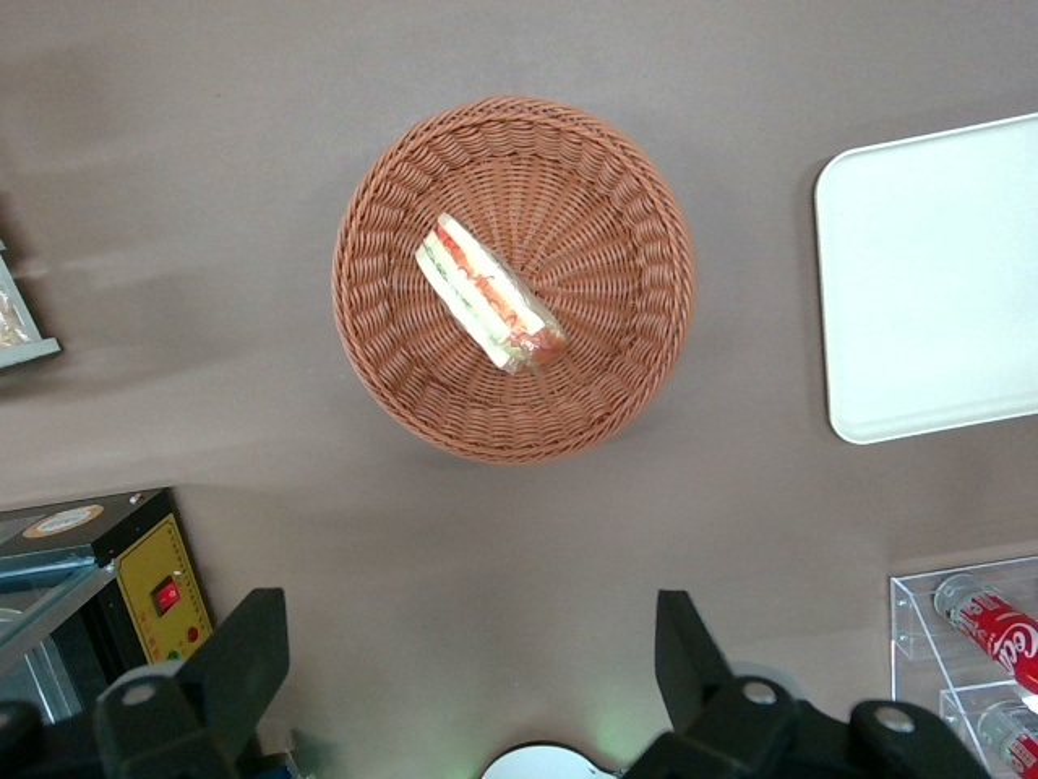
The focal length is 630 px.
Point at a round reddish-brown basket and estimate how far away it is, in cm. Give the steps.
Position in the image: (539, 177)
Opposite edges: (513, 98), (513, 461)
Size in pixels = 461 - 98 = 363 px
Real size: about 29.1 cm
Distance = focal length * real size / size in pixels = 630 * 29.1 / 363 = 50.5 cm
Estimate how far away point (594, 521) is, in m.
0.624
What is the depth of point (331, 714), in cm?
68.7
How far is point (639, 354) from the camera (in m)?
0.547
